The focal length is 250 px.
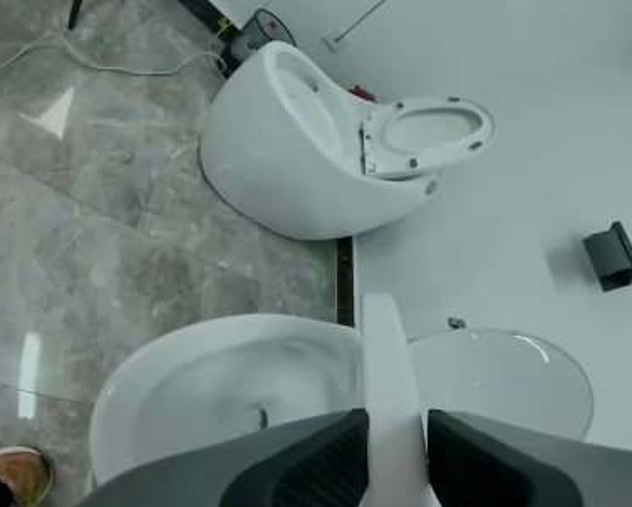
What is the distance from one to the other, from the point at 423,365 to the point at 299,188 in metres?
0.55

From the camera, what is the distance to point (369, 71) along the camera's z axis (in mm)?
1111

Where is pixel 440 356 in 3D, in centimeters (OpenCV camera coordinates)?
(24.7, 21.4, 44.9)

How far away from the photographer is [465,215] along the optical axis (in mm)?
868

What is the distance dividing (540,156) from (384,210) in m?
0.71

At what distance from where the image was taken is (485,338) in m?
0.42

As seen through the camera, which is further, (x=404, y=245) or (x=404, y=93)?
(x=404, y=93)

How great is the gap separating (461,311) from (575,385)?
461 millimetres

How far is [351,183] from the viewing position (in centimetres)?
67.5

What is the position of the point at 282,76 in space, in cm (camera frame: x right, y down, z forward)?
(-12.2, -50.9, 69.5)

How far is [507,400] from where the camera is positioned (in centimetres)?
33.8

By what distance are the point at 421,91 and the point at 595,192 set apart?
96.1cm

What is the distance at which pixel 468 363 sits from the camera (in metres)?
0.41

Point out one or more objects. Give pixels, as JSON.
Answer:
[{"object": "toilet seat", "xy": [379, 355]}]

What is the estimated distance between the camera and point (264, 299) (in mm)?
848

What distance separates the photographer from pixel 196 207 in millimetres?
779

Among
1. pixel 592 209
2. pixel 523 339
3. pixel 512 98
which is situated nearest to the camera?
pixel 523 339

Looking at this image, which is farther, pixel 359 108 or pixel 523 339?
pixel 359 108
